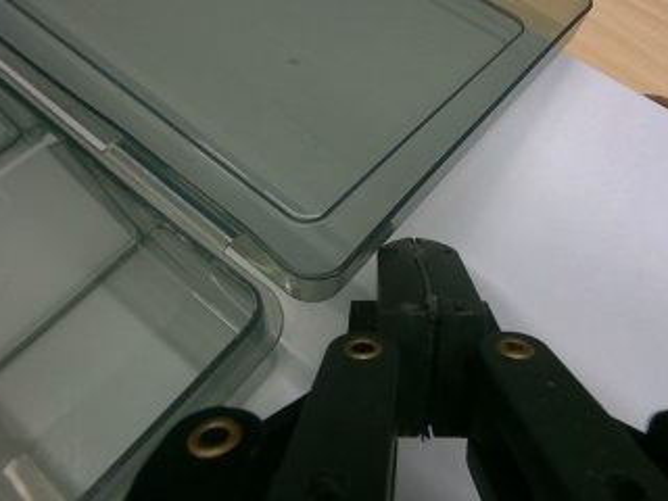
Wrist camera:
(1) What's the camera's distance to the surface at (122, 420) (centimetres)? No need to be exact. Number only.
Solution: 10
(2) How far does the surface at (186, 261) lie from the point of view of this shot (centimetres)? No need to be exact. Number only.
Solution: 12
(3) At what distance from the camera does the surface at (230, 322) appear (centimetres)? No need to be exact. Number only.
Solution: 11
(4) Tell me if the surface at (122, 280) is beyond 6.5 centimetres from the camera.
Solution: yes
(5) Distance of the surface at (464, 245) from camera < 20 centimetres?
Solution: yes
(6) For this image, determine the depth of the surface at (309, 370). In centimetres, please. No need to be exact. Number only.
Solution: 11
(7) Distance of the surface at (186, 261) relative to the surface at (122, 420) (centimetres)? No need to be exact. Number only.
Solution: 4
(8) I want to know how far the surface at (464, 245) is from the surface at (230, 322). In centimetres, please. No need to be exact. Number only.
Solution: 6
